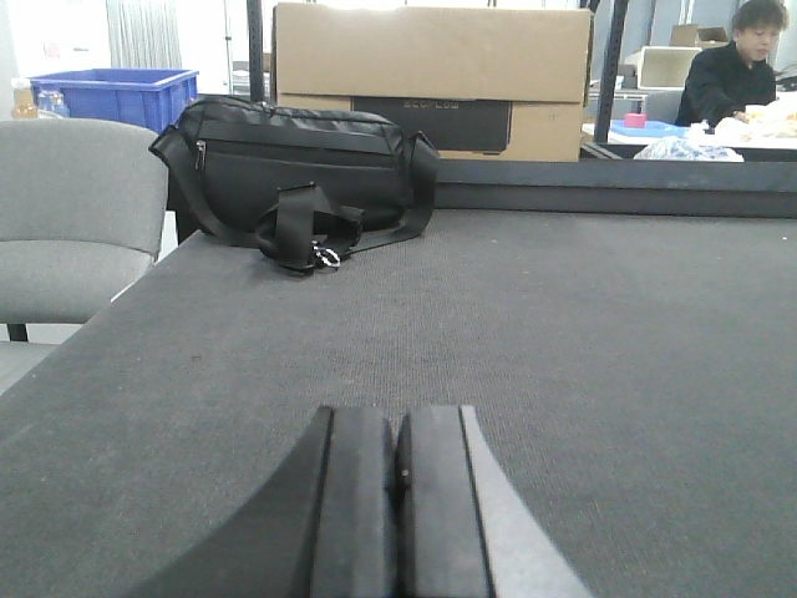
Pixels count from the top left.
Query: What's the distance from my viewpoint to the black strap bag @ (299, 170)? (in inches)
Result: About 30.0 inches.
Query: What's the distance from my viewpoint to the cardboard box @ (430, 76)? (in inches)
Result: About 34.7 inches.
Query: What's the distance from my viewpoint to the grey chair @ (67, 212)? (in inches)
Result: About 45.3 inches.
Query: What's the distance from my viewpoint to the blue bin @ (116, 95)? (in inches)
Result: About 54.2 inches.
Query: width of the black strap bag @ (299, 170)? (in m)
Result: Something like 0.327 metres.
